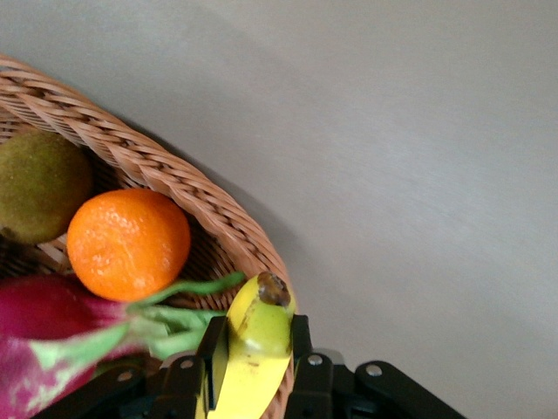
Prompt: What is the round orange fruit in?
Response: The round orange fruit is in a wicker basket.

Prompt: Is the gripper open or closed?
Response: Open, around the banana

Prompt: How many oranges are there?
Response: One orange

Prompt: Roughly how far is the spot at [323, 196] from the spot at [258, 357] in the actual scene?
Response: Best guess: 5 inches.

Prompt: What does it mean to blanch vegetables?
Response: Boil briefly, then chill in ice water

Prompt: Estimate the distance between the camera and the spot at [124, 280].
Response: The depth is 8 inches.

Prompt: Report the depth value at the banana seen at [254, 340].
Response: About 6 inches from the camera.

